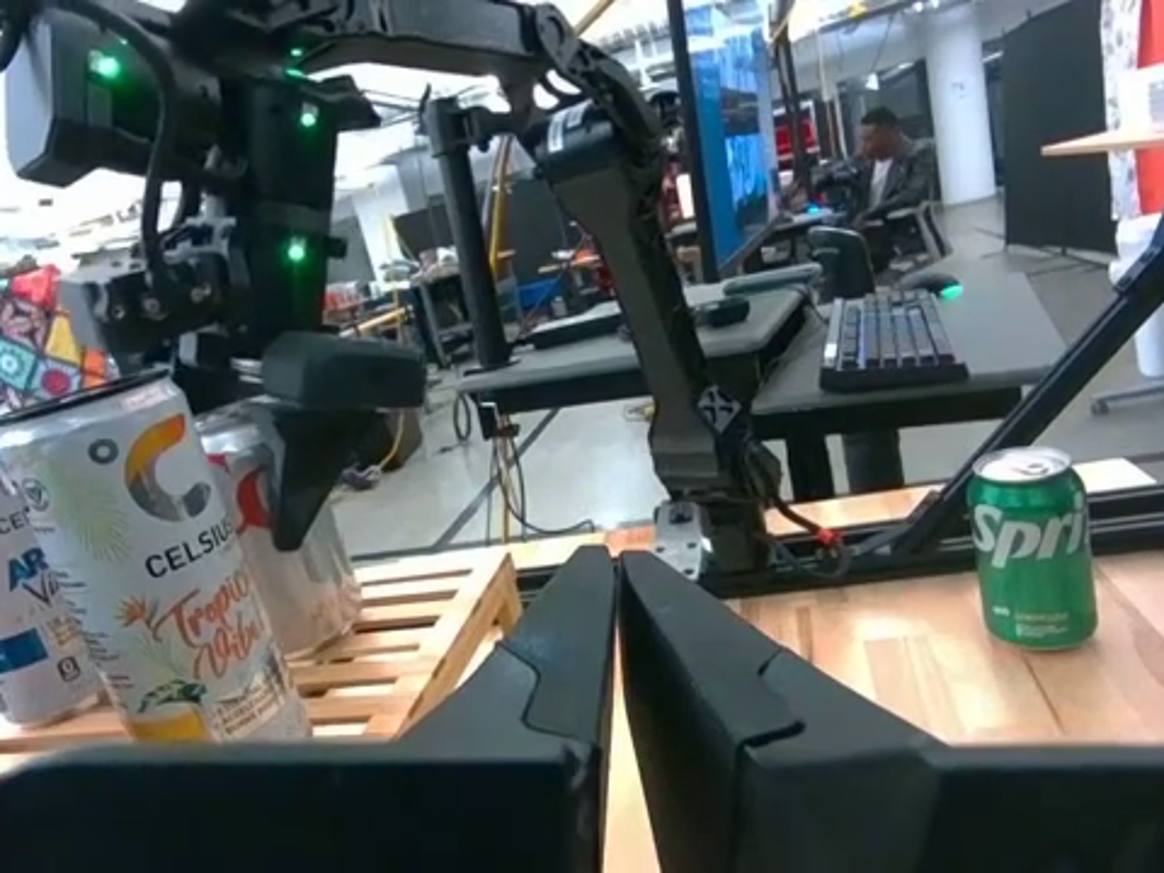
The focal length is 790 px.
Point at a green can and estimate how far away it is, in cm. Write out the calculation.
Pixel: (1029, 488)
Edge pixels: (1023, 450), (1042, 648)
Size in the image = √((1042 - 1023)² + (648 - 450)²) = 199 px
Actual size ≈ 12.7 cm
Distance from the camera = focal length × actual size / size in the image = 790 × 12.7 / 199 = 50.4 cm
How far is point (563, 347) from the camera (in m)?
1.230
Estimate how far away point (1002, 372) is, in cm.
85.4
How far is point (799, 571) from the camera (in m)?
0.661
